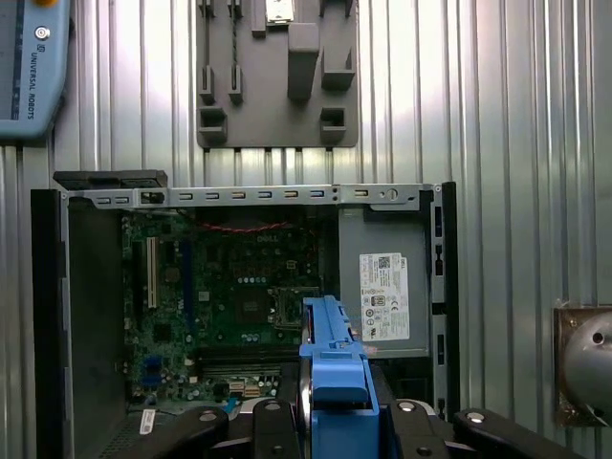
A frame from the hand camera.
Query: Is the spot at pixel (253,95) more distant from the camera than 1000 mm?
Result: No.
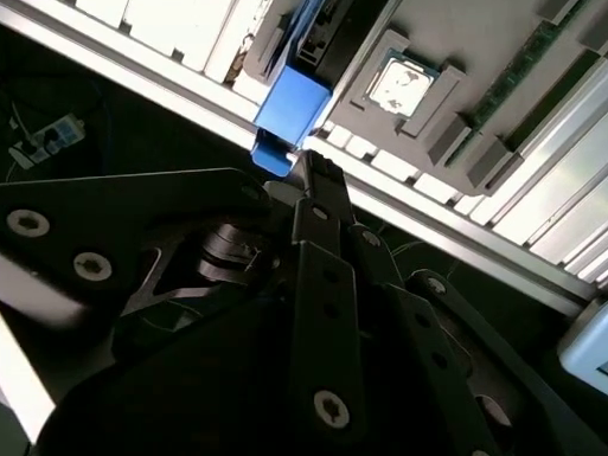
Query: Is the spot at pixel (490,190) more distant from the camera than 200 mm?
Result: Yes.
